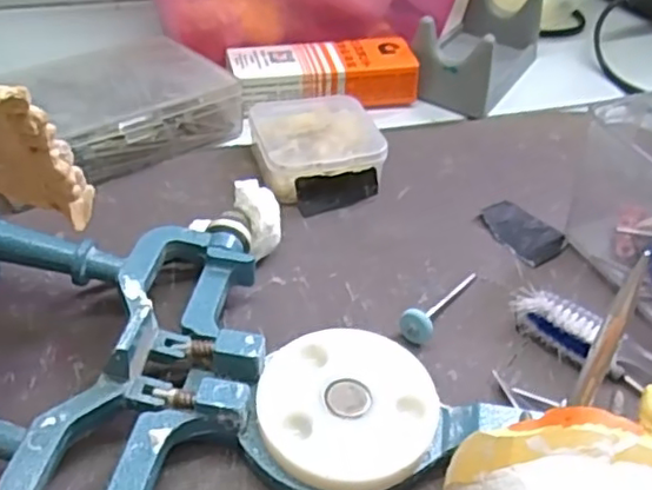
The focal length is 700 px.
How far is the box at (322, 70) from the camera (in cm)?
37.5
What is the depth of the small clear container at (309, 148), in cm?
32.3
